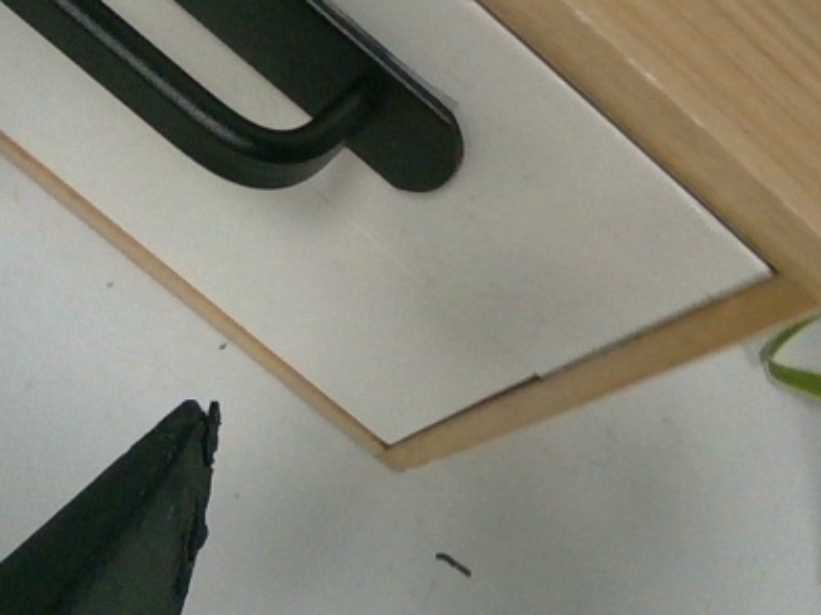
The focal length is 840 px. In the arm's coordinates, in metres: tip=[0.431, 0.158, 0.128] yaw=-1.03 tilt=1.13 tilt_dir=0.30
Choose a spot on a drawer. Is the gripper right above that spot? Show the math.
Drawer: at (553, 229)
Spot straight below the gripper: (157, 596)
Error right in the image ≈ 0.035 m
Error up in the image ≈ 0.054 m
Image right, in the arm's axes = (cos(yaw), sin(yaw)) = (cos(-1.03), sin(-1.03)) = (0.515, -0.857)
Image up, in the arm's axes = (-sin(yaw), cos(yaw)) = (0.857, 0.515)
Move = error right * image right + error up * image up = 0.035 * (0.515, -0.857) + 0.054 * (0.857, 0.515) = (0.064, -0.002) m
New position = tip + move = (0.431, 0.158) + (0.064, -0.002) = (0.495, 0.156) m
Length of the move = sqrt(0.064^2 + (-0.002)^2) = 0.064 m
Lined up (within 0.02 m)? 0.064 >= 0.02, so no
